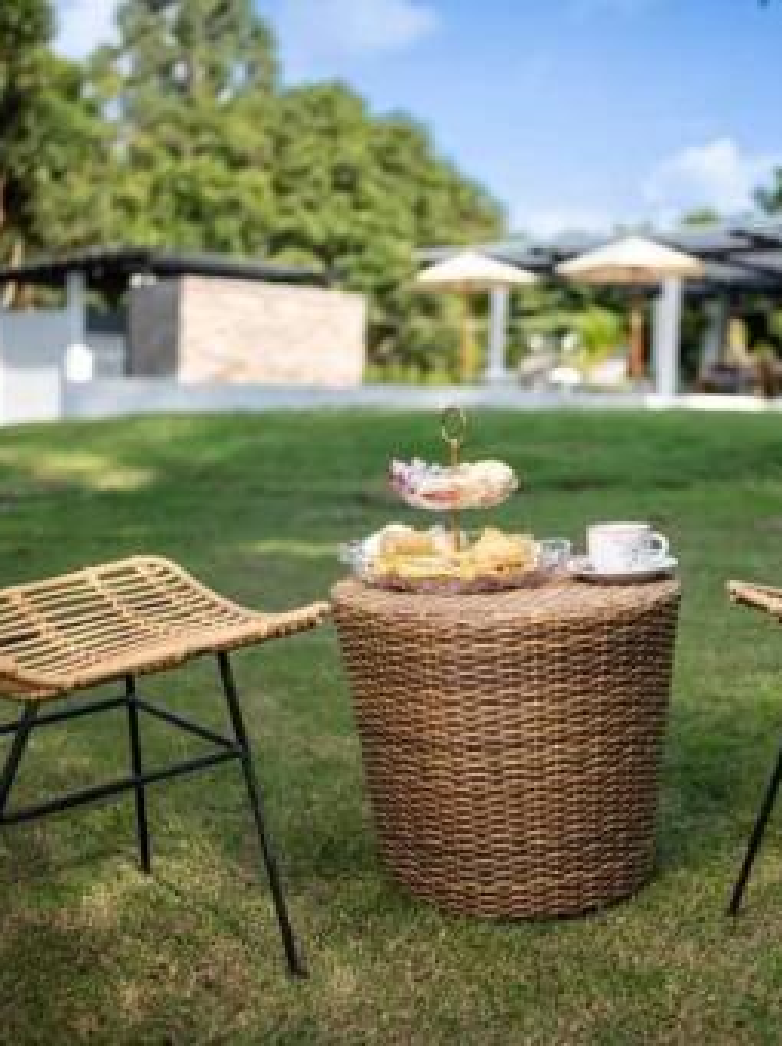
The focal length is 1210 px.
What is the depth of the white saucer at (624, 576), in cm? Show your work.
Edges: (568, 569), (676, 568)
Real span ≈ 21.6 cm
Apparent span = √((676 − 568)² + (569 − 568)²) = 108 px
Depth = focal length × real span / apparent span = 1210 × 21.6 / 108 = 242.0 cm
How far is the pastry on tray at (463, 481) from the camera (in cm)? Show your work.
Edges: (390, 484), (519, 487)
Real span ≈ 26.6 cm
Apparent span = √((519 − 390)² + (487 − 484)²) = 129 px
Depth = focal length × real span / apparent span = 1210 × 26.6 / 129 = 249.5 cm
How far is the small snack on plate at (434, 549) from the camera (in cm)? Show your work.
Edges: (356, 553), (539, 553)
Real span ≈ 37.0 cm
Apparent span = 539 − 356 = 183 px
Depth = focal length × real span / apparent span = 1210 × 37.0 / 183 = 244.6 cm
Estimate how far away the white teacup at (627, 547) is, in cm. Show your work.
Edges: (585, 548), (668, 545)
Real span ≈ 16.7 cm
Apparent span = √((668 − 585)² + (548 − 545)²) = 83 px
Depth = focal length × real span / apparent span = 1210 × 16.7 / 83 = 243.5 cm
